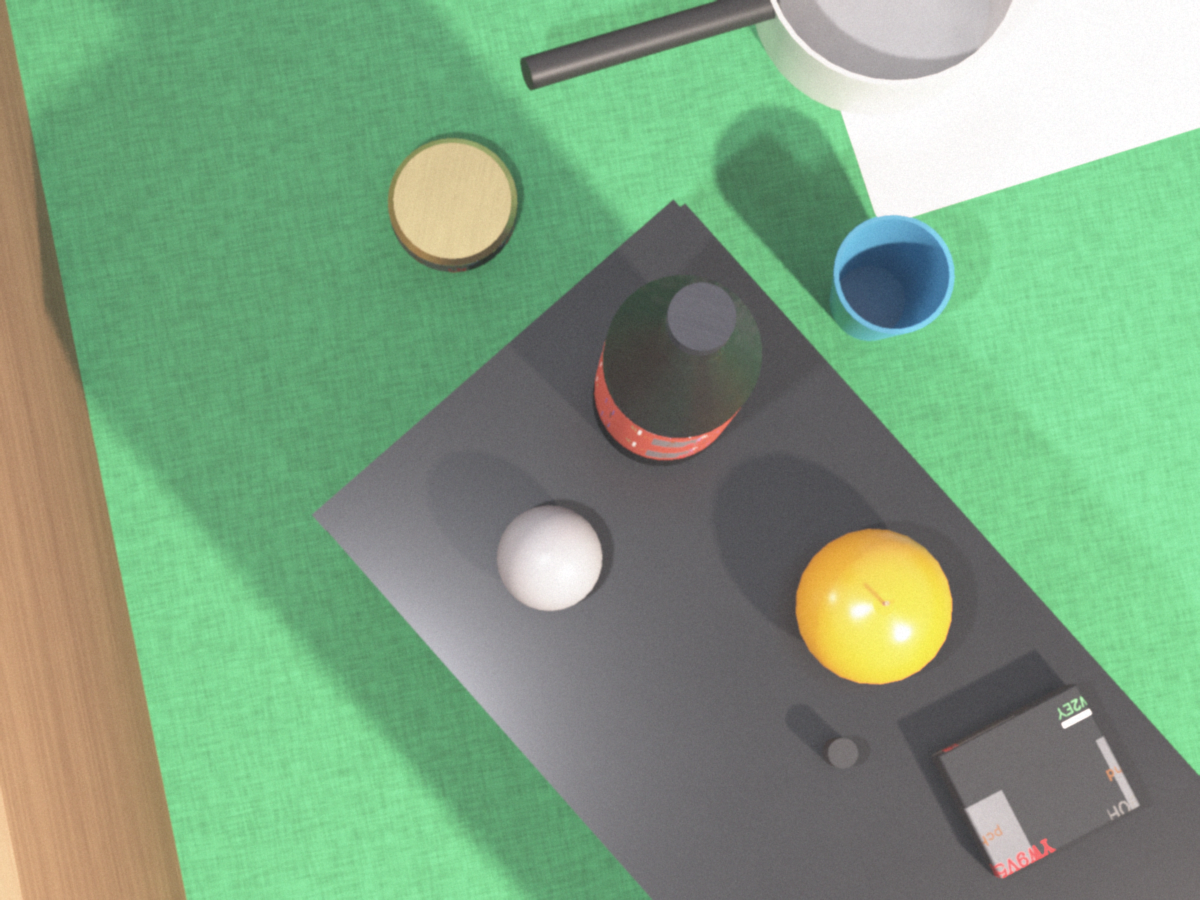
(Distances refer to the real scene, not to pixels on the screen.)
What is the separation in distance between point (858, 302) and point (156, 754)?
1.807 feet

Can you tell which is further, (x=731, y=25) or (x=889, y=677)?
(x=731, y=25)

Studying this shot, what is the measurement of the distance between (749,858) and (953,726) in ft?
0.439

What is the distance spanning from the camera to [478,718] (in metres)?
1.644

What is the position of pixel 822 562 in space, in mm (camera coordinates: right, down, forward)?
(118, 60, 1330)

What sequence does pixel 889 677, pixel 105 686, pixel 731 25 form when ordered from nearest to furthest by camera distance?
pixel 889 677 < pixel 105 686 < pixel 731 25

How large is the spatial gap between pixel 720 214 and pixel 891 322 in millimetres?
136

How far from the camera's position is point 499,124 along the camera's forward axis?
5.523ft

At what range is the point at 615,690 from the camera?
1.375 meters

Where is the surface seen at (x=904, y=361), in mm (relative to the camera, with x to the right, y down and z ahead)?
(204, -59, 1677)

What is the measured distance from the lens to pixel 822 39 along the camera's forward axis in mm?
1693

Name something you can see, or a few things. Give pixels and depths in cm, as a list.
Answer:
- box [1034, 780]: 135.1 cm
- cap [840, 752]: 135.0 cm

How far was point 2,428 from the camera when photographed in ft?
4.347

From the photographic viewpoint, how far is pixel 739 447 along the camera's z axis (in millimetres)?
1391

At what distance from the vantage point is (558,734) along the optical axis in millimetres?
1372

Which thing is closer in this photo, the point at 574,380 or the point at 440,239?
the point at 574,380

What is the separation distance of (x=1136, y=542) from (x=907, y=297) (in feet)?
0.734

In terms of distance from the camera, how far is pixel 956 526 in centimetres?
139.1
